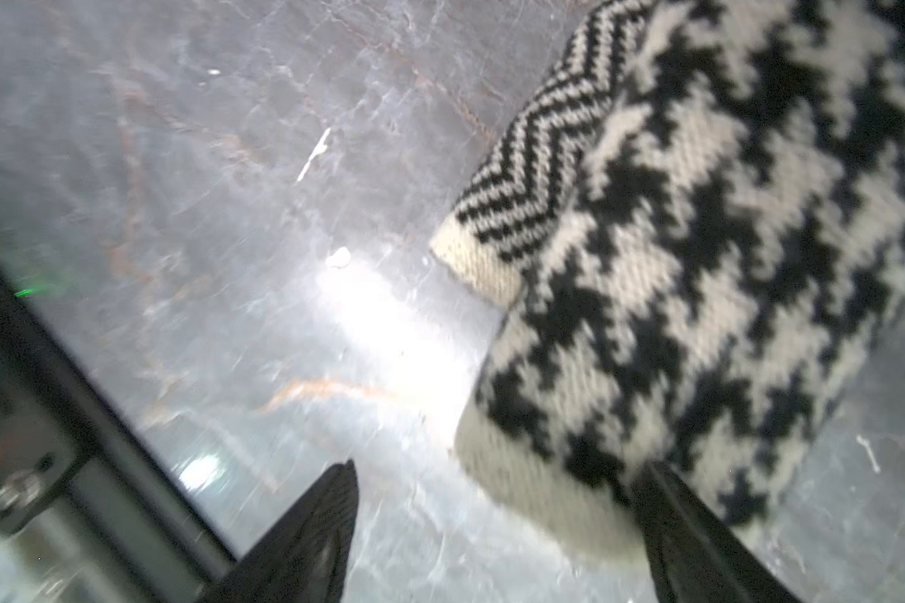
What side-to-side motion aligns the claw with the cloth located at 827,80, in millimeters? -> Right 81 mm
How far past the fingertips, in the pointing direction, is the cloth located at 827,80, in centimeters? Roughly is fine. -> 4 cm
